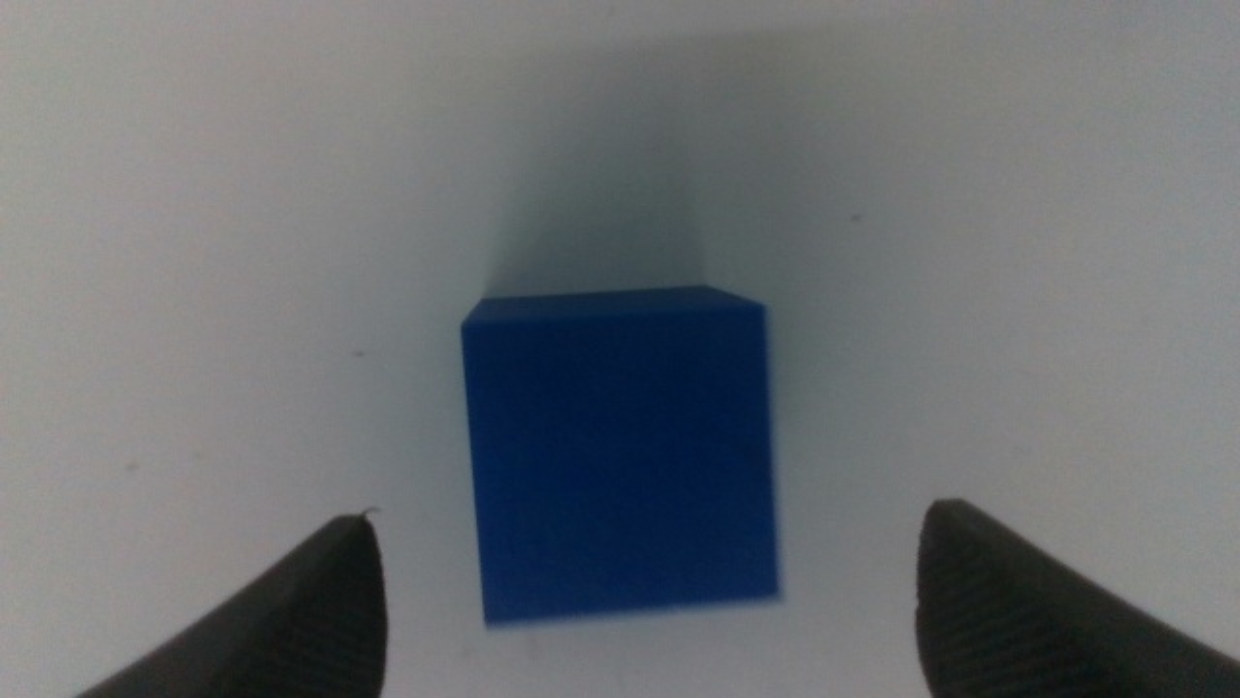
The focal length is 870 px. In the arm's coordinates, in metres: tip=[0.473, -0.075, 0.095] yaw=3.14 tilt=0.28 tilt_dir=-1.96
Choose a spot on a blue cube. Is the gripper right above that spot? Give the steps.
Blue cube: pixel (620, 456)
Spot straight below the gripper: (634, 506)
Offset right in the picture ≈ -0.002 m
Offset up in the picture ≈ 0.008 m
Picture right, in the arm's axes = (cos(yaw), sin(yaw)) = (cos(3.14), sin(3.14)) = (-1.000, 0.002)
Picture up, in the arm's axes = (-sin(yaw), cos(yaw)) = (-0.002, -1.000)
Move = offset right × picture right + offset up × picture up = -0.002 × (-1.000, 0.002) + 0.008 × (-0.002, -1.000) = (0.002, -0.008) m
Target = tip + move = (0.473, -0.075) + (0.002, -0.008) = (0.475, -0.083) m
Length of the move = √(0.002² + (-0.008)²) = 0.008 m
Lined up (within 0.02 m)? 0.008 < 0.02, so yes
